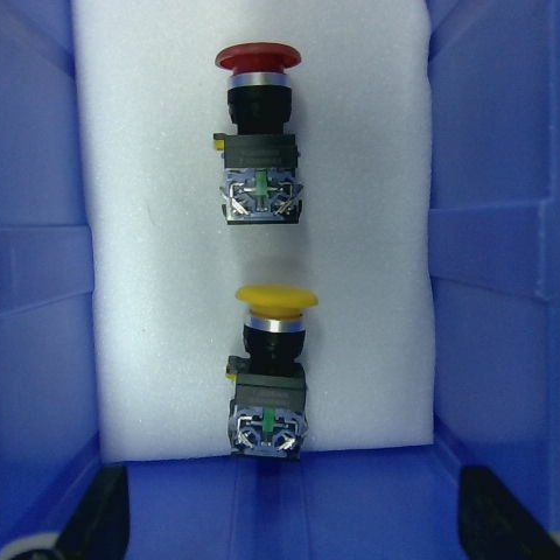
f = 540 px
The distance separating the red-capped button @ (249, 57) from the fingertips is 6.8 inches.
Ignoring sideways offset, the yellow-capped button @ (270, 300) is ahead of the fingertips along the gripper's axis by 3.6 inches.
Centering the tool tip on the yellow-capped button @ (270, 300) calls for a sideways translation of 0.3 inches left.
